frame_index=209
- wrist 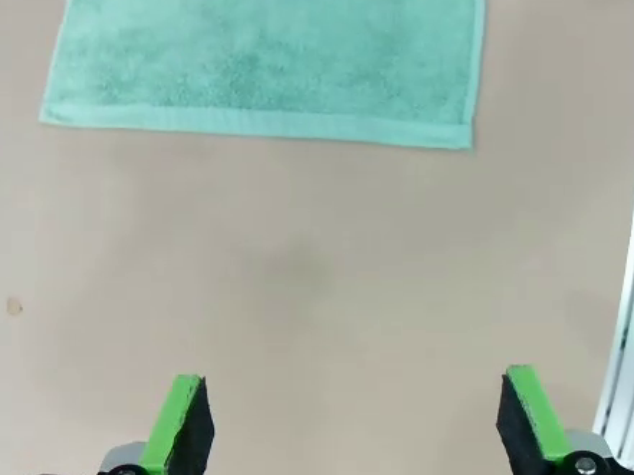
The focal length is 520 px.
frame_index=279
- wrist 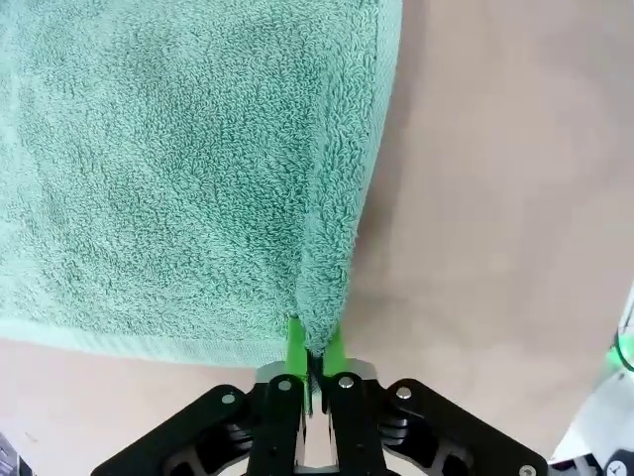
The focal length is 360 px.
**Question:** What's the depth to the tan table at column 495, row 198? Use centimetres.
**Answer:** It's 12.6 cm away.

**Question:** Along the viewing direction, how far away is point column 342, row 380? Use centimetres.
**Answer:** Depth: 10.4 cm.

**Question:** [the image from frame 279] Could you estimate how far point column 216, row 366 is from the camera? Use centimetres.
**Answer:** Point column 216, row 366 sits about 17.1 cm away.

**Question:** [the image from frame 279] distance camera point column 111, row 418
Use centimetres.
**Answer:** 20.9 cm from the camera.

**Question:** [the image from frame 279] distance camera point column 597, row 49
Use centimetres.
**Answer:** Roughly 9.6 cm.

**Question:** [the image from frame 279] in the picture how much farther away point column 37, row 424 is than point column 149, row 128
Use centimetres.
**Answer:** Roughly 11.9 cm farther from the camera.

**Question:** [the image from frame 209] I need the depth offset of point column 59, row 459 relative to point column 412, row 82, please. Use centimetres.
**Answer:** By about 5.9 cm.

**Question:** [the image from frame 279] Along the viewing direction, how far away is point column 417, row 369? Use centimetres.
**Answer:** The camera is 16.1 cm from point column 417, row 369.

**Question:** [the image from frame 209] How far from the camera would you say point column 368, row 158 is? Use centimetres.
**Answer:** Around 36.3 cm.

